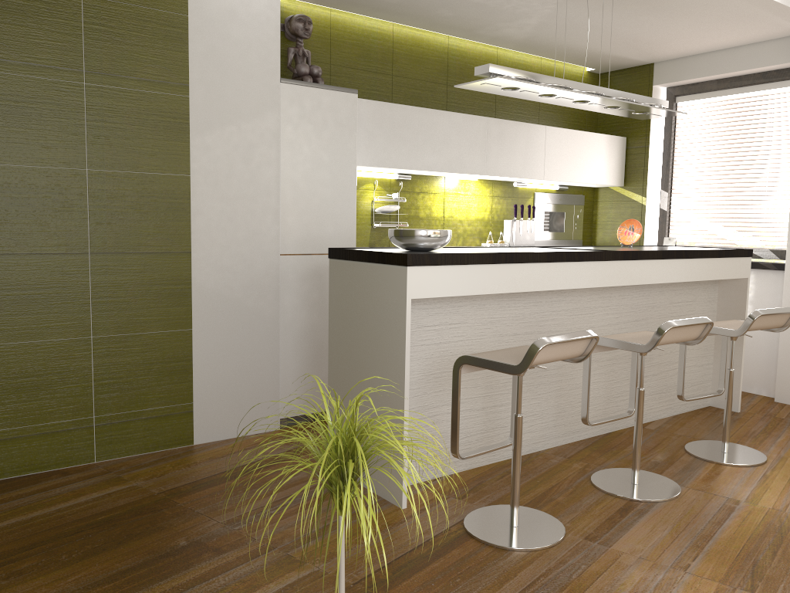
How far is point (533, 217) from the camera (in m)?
5.747
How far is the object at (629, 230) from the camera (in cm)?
464.2
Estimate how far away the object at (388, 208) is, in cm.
494.2
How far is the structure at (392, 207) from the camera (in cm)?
499.4
